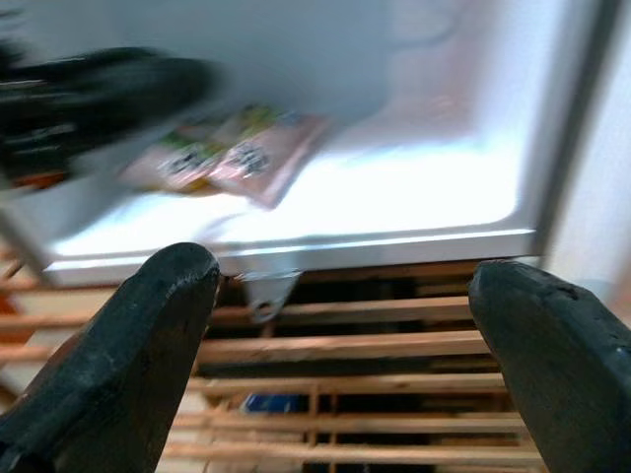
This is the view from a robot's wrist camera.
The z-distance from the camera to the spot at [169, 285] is 7 centimetres.
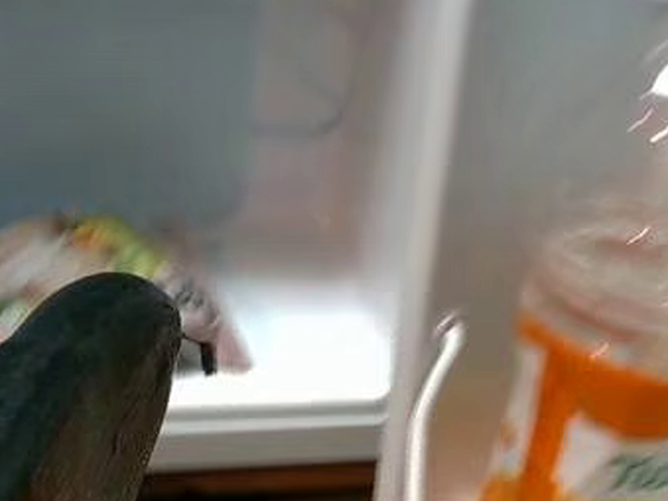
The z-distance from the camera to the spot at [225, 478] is 35 centimetres.
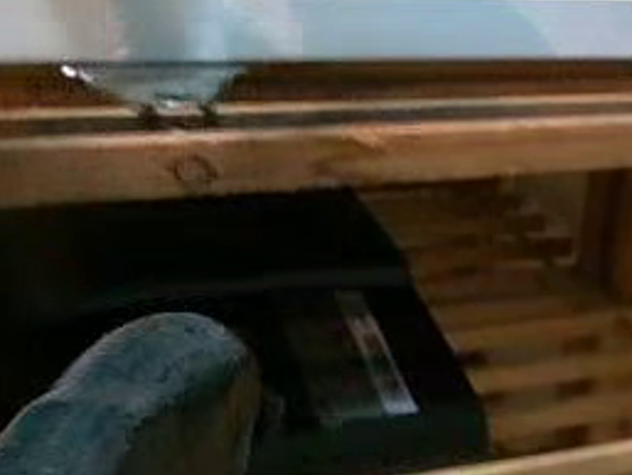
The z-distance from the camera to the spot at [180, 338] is 9 centimetres.
